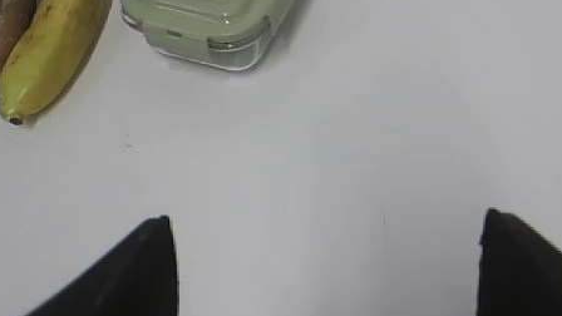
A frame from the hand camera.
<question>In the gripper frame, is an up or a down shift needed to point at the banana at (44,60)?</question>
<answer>down</answer>
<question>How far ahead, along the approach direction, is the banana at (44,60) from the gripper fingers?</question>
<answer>about 29.3 centimetres</answer>
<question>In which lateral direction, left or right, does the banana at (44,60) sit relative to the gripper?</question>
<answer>left</answer>
